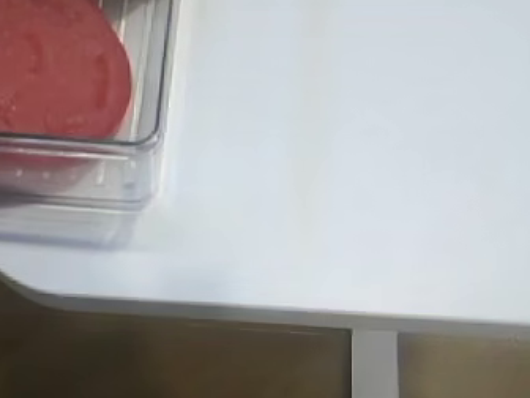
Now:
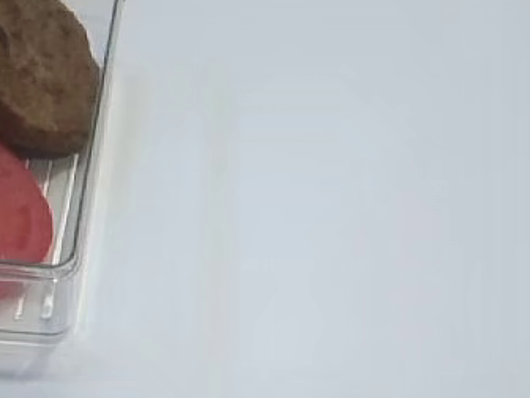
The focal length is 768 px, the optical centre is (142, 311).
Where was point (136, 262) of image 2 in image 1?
[222, 115]
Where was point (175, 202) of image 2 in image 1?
[266, 40]
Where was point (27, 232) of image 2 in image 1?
[105, 88]
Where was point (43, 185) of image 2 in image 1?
[119, 26]
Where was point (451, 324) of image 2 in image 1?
out of view
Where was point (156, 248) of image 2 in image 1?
[244, 97]
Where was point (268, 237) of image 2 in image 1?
[370, 80]
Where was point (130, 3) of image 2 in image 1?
out of view
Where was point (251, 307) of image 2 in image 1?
[346, 165]
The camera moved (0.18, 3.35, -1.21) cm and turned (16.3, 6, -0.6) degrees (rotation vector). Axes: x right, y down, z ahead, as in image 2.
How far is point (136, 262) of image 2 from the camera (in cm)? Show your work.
In image 1: (222, 115)
Lens distortion: small
With the camera's turn undone = (222, 115) rotated by (-16.3, -6, 0.6) degrees = (140, 339)
Disparity in y = 339 - 262 = 77 px
Pixels from centre = 339 - 311 = 28 px
Depth = (focal length * move down - pixels from centre * move ahead) / disparity = (768 * 3.35 - 28 * (-1.21)) / 77 = (2572.8 - (-33.88)) / 77 = 2606.68 / 77 = 33.9 cm
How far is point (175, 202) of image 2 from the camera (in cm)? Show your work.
In image 1: (266, 40)
Lens distortion: small
With the camera's turn undone = (266, 40) rotated by (-16.3, -6, 0.6) degrees = (181, 272)
Disparity in y = 272 - 202 = 70 px
Pixels from centre = 272 - 311 = -39 px
Depth = (focal length * move down - pixels from centre * move ahead) / disparity = (768 * 3.35 - (-39) * (-1.21)) / 70 = (2572.8 - 47.19) / 70 = 2525.61 / 70 = 36.1 cm
